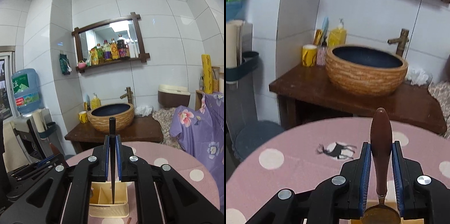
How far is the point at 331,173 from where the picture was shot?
41.4cm

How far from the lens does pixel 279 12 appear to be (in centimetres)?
65.0

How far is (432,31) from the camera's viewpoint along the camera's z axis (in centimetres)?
82.2

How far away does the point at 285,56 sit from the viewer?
0.825 meters

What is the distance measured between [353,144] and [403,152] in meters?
0.149

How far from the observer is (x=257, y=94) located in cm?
90.0

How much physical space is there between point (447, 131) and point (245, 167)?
721mm

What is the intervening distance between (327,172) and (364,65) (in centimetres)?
66.2

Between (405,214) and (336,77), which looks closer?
(405,214)

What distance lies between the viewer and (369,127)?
1.890 feet

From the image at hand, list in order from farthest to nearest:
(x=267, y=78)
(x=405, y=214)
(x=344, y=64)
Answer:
(x=267, y=78)
(x=344, y=64)
(x=405, y=214)

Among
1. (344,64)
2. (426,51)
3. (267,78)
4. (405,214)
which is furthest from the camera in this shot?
(426,51)

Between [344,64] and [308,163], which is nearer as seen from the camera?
[308,163]

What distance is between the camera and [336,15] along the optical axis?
37.24 inches

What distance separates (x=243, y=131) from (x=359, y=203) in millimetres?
932

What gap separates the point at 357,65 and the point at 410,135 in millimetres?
319

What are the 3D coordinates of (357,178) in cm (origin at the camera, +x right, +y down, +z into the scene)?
(0.8, 3.3, 8.2)

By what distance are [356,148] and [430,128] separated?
0.329 metres

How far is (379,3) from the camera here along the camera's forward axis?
0.839 metres

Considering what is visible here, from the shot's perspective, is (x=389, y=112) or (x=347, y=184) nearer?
(x=347, y=184)

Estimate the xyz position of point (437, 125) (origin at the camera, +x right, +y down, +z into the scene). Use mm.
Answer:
(384, 58, 609)

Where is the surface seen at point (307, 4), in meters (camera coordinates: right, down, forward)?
(-0.198, -0.561, 0.819)

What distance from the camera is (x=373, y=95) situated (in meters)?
0.709
